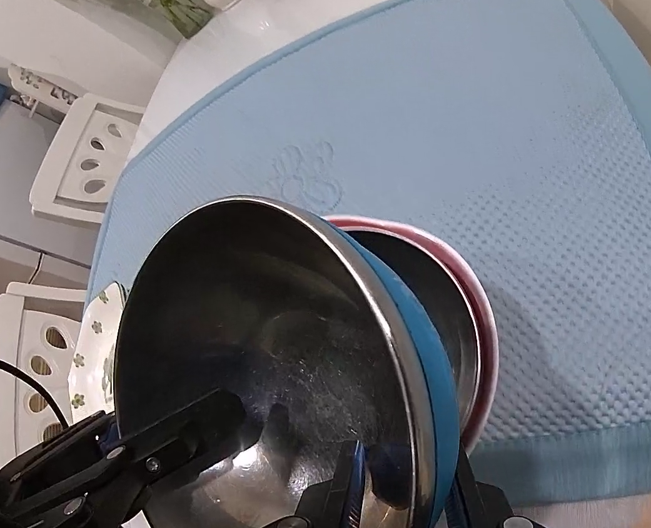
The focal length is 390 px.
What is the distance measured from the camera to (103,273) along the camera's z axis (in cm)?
52.9

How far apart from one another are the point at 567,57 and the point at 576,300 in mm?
190

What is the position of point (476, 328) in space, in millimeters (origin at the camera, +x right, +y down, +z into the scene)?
(55, 23, 132)

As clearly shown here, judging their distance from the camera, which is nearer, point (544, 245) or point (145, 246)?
point (544, 245)

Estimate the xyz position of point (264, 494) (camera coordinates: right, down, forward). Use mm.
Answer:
(-27, 86, 128)

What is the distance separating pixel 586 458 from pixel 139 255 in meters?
0.50

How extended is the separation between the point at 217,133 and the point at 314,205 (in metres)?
0.23

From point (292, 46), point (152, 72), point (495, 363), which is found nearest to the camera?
point (495, 363)

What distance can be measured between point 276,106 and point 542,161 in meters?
0.28

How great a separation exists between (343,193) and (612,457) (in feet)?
0.79

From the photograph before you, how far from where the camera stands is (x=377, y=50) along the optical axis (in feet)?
1.08

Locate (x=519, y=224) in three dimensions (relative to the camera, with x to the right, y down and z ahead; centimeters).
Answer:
(10.5, -2.7, 19.5)

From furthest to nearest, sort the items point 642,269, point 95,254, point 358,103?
point 95,254, point 358,103, point 642,269

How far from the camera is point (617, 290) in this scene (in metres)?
0.15

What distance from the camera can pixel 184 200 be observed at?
42.8cm

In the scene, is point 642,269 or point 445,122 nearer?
point 642,269

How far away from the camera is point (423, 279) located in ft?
0.51

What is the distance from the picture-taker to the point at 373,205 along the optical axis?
0.26 metres

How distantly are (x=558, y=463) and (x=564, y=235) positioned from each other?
120 mm

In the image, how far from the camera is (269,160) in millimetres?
352

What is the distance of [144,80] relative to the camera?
33.52 inches

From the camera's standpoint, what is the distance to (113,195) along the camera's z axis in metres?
0.62

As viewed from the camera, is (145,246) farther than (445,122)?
Yes
